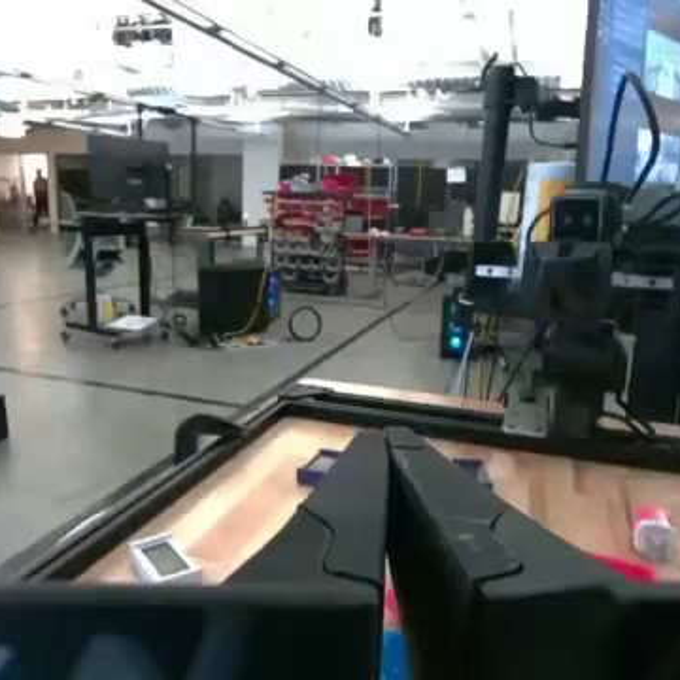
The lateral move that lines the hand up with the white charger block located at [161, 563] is 5.4 in to the left.
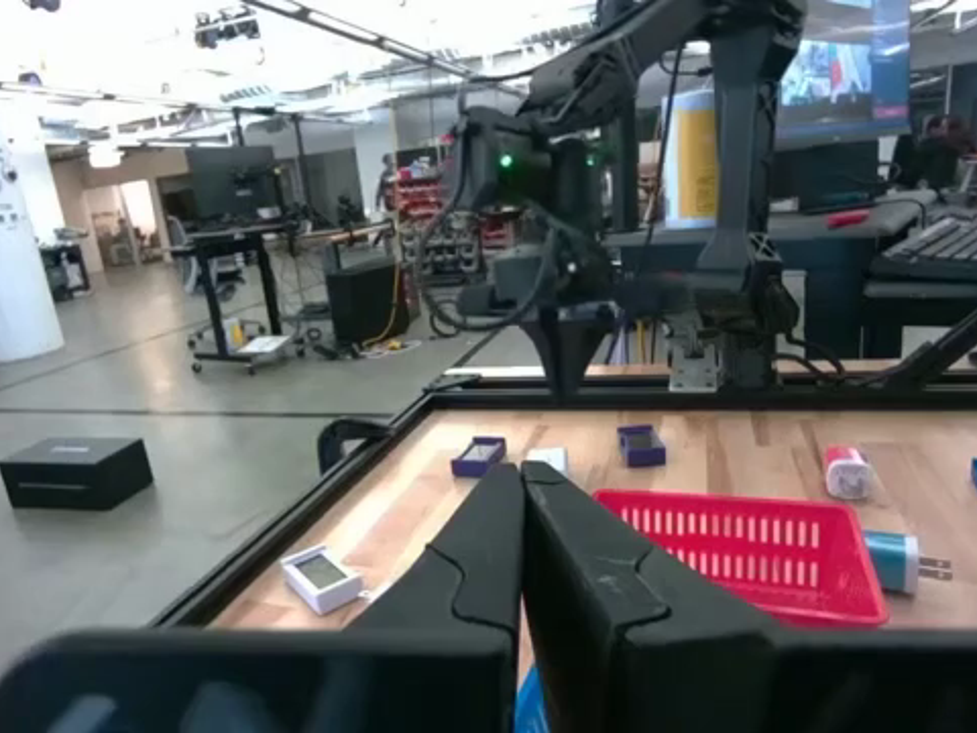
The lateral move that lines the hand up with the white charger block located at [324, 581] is 4.1 in to the left.
